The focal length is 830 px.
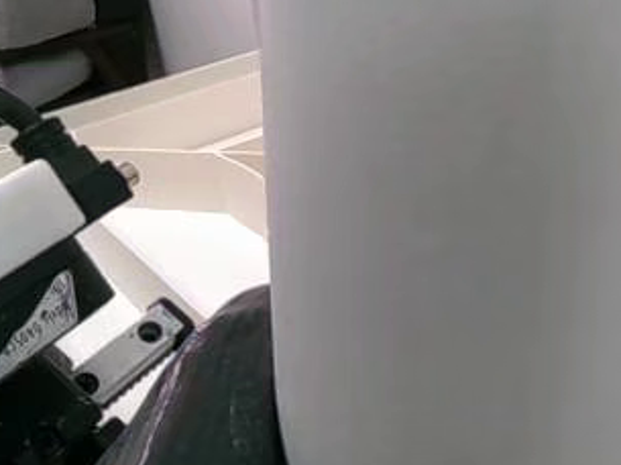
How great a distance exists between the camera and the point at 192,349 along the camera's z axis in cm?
7.0

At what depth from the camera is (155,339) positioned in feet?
0.684

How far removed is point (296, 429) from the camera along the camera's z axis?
0.202ft

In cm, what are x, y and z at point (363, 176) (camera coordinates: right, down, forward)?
(0.4, -0.4, 5.5)

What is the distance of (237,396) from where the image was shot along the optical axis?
0.064m

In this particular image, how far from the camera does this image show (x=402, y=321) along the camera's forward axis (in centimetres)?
5.4

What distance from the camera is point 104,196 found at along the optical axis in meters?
0.161

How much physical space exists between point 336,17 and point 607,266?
0.024 metres

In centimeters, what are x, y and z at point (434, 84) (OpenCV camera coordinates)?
(0.8, -0.9, 5.2)

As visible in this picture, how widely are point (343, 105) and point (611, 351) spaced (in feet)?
0.080

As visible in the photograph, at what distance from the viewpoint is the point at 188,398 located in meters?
0.064

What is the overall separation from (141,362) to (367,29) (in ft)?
0.527

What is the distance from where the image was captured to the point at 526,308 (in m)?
0.053

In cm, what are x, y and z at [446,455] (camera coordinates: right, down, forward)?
(0.9, 1.5, 5.5)

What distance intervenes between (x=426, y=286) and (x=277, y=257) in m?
0.013

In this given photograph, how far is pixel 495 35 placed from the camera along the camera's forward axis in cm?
5.0
